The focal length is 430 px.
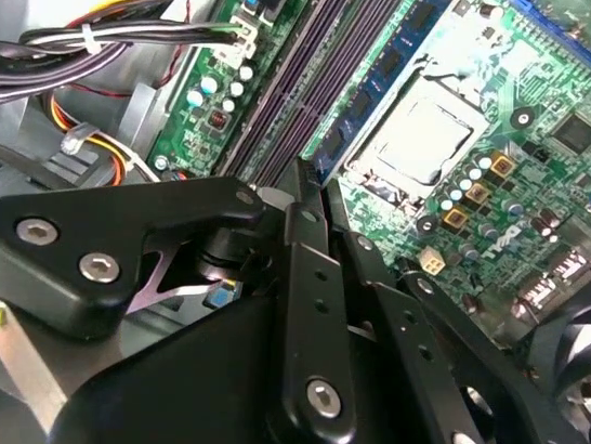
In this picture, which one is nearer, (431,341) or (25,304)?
(25,304)

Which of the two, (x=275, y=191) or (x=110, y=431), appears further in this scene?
(x=275, y=191)

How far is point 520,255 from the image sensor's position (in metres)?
0.266

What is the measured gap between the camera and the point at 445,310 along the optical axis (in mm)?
115

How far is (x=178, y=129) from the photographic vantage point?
221 millimetres

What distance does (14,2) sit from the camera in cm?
20.6

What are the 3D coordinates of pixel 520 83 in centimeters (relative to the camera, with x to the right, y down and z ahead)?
(11.0, -6.8, 21.2)

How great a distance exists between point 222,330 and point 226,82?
0.513ft

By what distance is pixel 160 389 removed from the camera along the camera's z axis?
0.061 meters

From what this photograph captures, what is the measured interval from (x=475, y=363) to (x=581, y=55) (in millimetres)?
174

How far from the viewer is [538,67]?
20.8cm

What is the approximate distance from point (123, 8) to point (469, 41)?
15.2 cm

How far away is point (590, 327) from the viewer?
0.686 feet

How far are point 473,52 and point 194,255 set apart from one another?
0.170m

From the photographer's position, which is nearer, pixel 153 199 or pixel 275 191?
pixel 153 199

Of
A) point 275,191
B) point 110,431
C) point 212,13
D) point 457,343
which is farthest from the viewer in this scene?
point 212,13

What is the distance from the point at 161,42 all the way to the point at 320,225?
0.091 m

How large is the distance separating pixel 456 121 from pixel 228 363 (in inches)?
7.35

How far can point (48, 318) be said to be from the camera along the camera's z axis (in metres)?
0.067

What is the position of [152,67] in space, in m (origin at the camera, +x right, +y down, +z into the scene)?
(-0.074, -0.080, 0.218)

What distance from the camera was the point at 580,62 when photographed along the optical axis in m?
0.208

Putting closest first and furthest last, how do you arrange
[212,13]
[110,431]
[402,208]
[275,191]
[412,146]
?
[110,431]
[275,191]
[212,13]
[412,146]
[402,208]

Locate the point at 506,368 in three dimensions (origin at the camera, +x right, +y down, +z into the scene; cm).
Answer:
(4.9, 3.4, 10.1)
